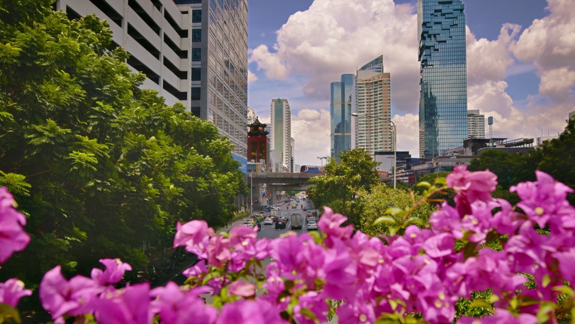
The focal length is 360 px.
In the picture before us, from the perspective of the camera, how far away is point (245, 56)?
74938 millimetres

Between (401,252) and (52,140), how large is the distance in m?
10.8

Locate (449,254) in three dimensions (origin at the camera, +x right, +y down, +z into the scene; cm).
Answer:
(72, 41, 161)

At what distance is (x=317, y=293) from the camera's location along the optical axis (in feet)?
4.66

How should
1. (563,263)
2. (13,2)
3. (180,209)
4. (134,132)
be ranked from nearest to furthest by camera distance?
(563,263)
(13,2)
(134,132)
(180,209)

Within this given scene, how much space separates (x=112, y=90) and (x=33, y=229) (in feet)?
17.5

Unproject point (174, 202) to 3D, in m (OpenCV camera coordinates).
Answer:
(-5.95, 2.15, 19.03)

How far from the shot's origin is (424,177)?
68.4 m

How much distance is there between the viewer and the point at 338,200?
33.6 meters

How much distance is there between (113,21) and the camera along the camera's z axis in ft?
91.8

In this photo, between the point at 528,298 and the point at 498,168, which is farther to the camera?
the point at 498,168

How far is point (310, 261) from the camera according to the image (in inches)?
55.0

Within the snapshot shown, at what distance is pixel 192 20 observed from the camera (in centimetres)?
5034

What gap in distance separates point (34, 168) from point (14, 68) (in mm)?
2980

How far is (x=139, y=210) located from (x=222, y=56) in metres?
46.5

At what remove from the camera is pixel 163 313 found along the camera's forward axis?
42.3 inches

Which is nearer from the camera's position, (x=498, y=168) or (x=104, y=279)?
(x=104, y=279)

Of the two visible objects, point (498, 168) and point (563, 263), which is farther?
point (498, 168)

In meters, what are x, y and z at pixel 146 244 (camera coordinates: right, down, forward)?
(-10.34, 6.04, 26.38)

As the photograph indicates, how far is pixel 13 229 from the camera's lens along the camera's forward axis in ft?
4.06

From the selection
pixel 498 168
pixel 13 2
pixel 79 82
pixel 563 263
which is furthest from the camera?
pixel 498 168

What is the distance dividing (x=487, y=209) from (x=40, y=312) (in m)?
15.1

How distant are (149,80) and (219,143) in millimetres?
9563
